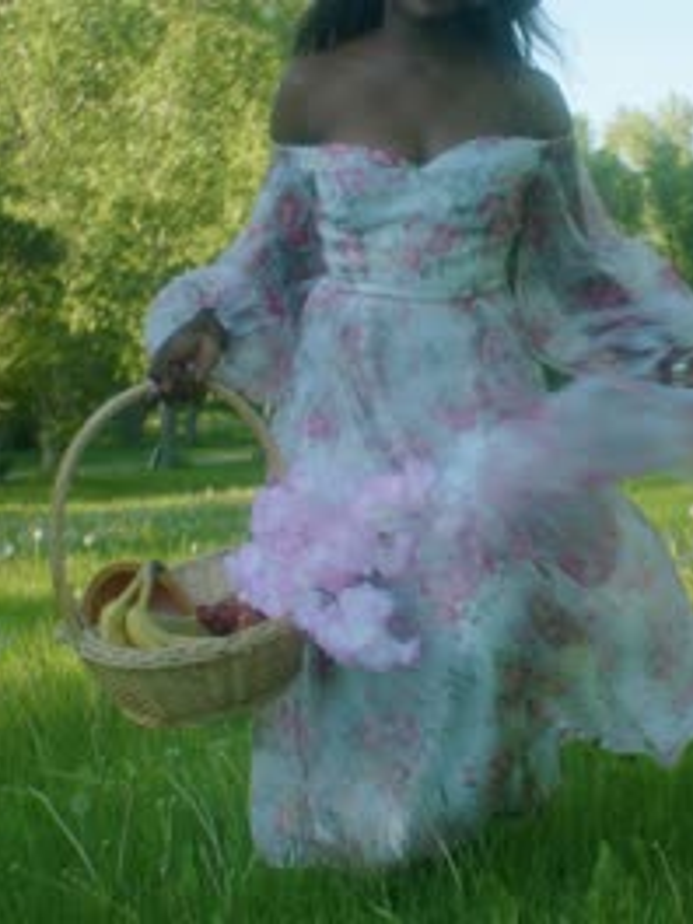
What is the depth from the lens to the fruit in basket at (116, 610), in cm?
329.5
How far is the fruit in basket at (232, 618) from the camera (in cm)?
341.3
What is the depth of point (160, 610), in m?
3.271
